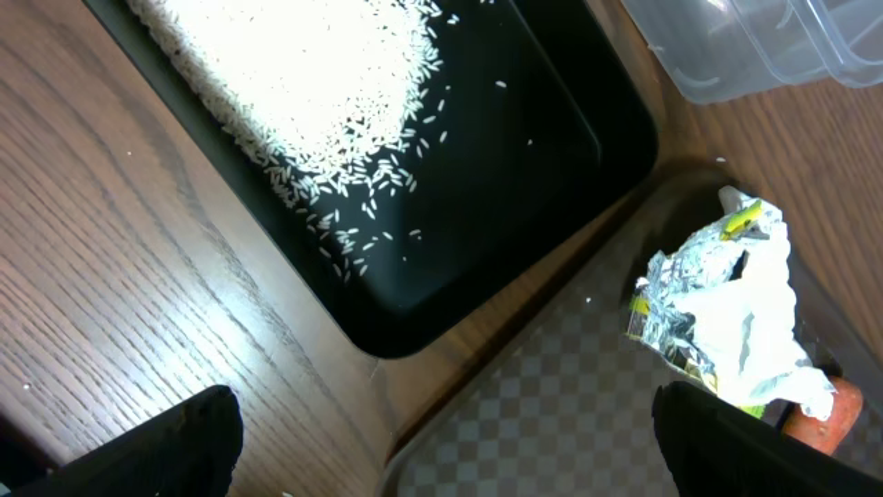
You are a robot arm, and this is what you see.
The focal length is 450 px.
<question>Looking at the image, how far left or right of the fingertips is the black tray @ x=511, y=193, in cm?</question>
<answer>3.8 centimetres to the right</answer>
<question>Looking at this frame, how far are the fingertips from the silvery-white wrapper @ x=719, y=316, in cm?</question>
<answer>22.1 centimetres</answer>
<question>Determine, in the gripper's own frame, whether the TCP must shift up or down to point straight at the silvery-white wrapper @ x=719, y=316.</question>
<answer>down</answer>
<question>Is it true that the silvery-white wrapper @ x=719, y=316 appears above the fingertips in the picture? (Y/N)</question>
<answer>Y</answer>
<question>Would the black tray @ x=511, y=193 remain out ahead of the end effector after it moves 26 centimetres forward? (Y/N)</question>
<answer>N</answer>
